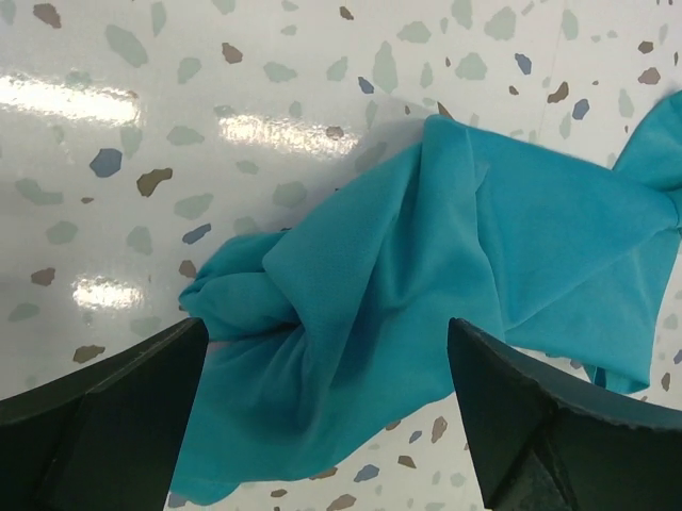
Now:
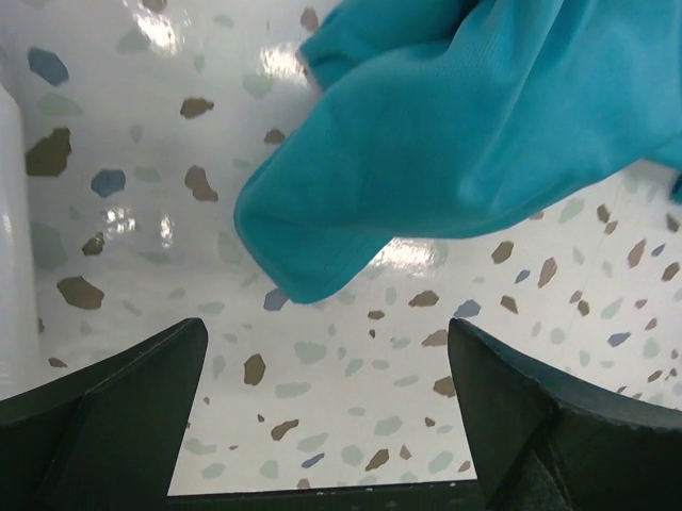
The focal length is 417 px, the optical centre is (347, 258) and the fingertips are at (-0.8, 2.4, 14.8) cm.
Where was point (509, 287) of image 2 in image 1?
[404, 448]
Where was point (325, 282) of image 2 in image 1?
[213, 494]
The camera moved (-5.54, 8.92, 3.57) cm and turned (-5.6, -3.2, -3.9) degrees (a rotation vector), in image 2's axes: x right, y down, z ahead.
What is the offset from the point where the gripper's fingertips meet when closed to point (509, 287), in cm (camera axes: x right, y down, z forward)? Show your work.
Match in image 1: (404, 448)
Lens distortion: small
With the camera's turn undone = (404, 448) rotated by (5.6, 3.2, 3.9) degrees = (414, 406)
Parallax in y = 406 - 287 = 119 px
Pixels from centre = 406 - 258 = 148 px
Depth = (focal length * move down - pixels from centre * move ahead) / parallax = (417 * 8.92 - 148 * 3.57) / 119 = (3719.64 - 528.36) / 119 = 3191.28 / 119 = 26.8 cm
Right of the camera = (x - centre x) * depth / focal length = (509 - 347) * 26.8 / 417 = 10.4 cm
Down from the camera = (y - centre y) * depth / focal length = (287 - 258) * 26.8 / 417 = 1.9 cm
From the fingertips = (right, down, depth) - fingertips = (10.4, 1.9, 26.8) - (-0.8, 2.4, 14.8) = (11.2, -0.5, 12.0) cm
Between the fingers? no
